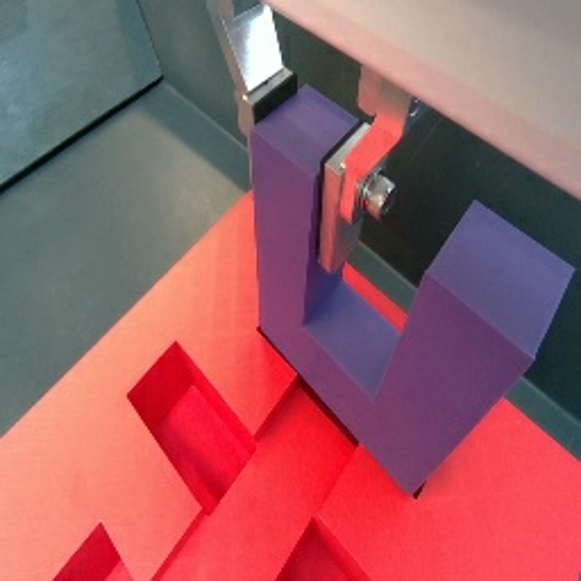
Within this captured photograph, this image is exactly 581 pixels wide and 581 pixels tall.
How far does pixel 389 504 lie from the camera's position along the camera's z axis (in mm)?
162

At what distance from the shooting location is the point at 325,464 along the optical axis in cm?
18.0

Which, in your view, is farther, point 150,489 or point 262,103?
point 150,489

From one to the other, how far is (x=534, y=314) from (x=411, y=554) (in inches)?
4.05

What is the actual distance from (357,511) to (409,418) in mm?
49

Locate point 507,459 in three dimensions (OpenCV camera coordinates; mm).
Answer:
(108, 62, 170)

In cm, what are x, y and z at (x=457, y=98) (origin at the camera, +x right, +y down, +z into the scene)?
(3.4, -2.8, 6.8)

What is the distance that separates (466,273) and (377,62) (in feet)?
0.17

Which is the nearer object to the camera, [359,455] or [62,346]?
[359,455]

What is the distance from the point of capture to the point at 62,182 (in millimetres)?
333

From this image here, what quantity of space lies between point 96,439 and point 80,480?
0.01 metres

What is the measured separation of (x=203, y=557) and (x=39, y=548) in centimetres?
7.1

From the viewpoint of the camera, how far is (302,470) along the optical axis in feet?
0.59

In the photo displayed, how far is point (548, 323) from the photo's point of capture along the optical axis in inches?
3.59

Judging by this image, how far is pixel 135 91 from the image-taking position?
38.6 centimetres

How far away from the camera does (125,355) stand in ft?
0.64

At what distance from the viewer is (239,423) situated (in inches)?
7.29

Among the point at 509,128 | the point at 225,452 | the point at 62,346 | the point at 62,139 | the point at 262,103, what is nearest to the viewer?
the point at 509,128

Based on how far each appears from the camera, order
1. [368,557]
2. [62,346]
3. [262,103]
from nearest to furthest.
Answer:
[262,103], [368,557], [62,346]

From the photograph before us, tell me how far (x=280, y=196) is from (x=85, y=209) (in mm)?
257

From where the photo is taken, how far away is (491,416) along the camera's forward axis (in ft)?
0.59

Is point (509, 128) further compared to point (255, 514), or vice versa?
point (255, 514)

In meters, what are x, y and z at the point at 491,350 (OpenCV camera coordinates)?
(0.056, 0.012, 0.094)
